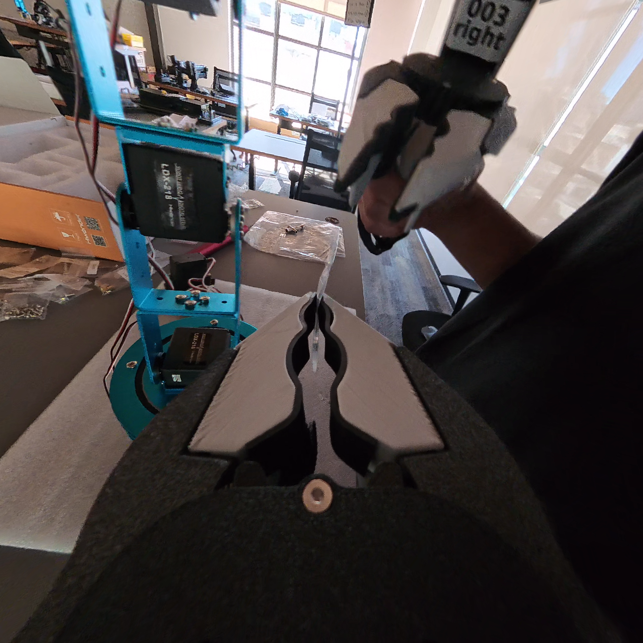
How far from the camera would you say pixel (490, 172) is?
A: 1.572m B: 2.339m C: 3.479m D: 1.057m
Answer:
B
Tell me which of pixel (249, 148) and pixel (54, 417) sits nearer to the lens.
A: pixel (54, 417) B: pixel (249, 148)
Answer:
A
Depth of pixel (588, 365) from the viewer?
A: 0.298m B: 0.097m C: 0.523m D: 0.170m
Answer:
D
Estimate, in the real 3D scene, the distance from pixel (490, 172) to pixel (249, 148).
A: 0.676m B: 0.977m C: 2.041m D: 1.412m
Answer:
C
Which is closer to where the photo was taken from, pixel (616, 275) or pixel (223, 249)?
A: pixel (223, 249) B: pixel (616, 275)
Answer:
B
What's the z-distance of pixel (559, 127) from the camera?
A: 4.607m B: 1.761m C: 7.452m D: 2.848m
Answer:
B
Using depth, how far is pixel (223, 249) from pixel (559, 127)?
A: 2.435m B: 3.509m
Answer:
A
